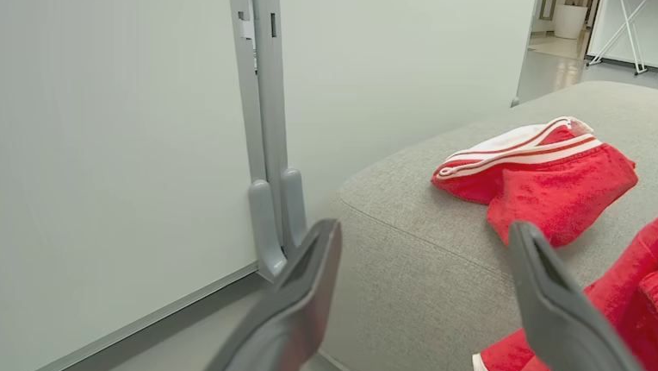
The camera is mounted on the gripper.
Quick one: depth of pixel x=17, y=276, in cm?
56 cm

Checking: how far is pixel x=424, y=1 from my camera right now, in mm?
915 mm

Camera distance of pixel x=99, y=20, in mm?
543 mm

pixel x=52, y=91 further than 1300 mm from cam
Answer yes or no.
no

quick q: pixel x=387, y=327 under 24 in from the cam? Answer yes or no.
yes

